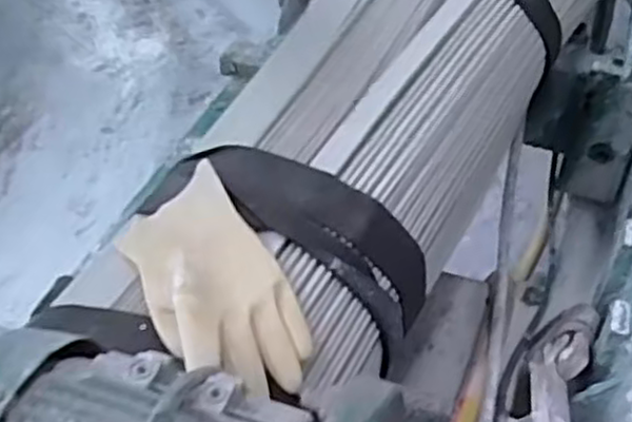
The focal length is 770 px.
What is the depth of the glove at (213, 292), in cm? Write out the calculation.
Edges: (166, 201), (295, 392)
Actual size: about 18.6 cm
Size in pixels = sqrt((295 - 166)^2 + (392 - 201)^2) = 230 px
Depth = focal length * actual size / size in pixels = 770 * 18.6 / 230 = 62.3 cm
